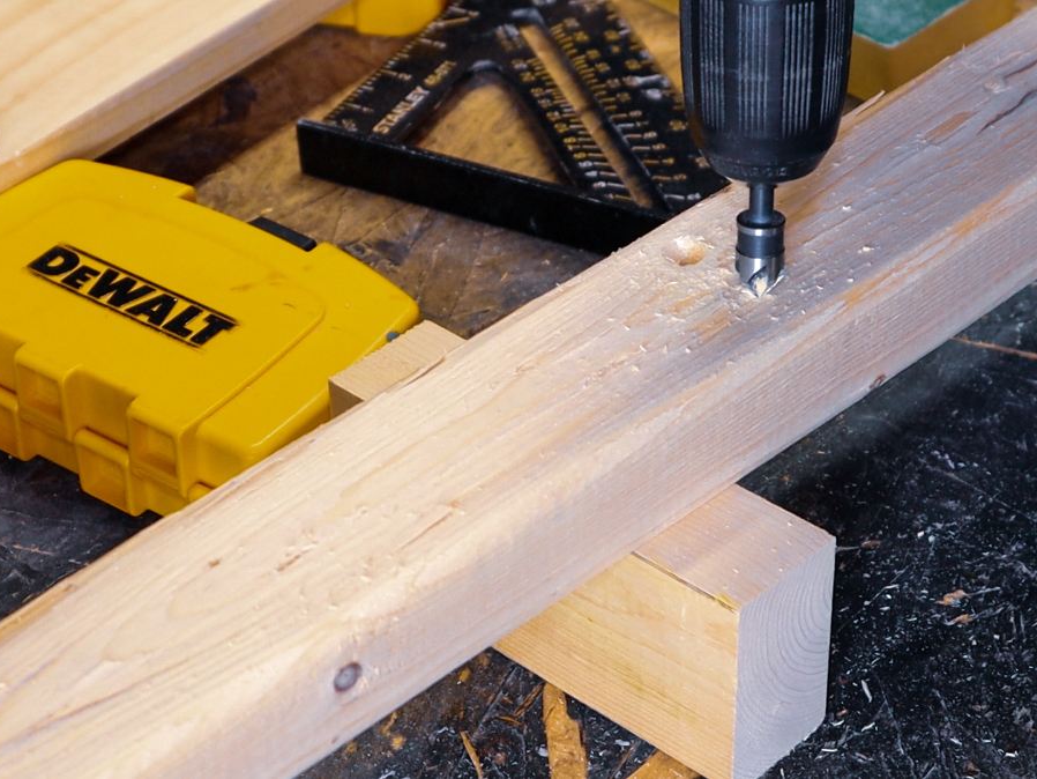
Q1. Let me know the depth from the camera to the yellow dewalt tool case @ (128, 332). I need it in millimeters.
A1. Approximately 753 mm

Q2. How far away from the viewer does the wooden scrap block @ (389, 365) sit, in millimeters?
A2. Approximately 709 mm

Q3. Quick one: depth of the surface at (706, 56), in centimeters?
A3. Approximately 60.3 cm

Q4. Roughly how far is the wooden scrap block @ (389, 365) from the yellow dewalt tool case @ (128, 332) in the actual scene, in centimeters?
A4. Approximately 10.2 cm

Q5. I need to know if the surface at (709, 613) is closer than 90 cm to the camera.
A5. Yes

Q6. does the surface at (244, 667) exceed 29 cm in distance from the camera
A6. Yes

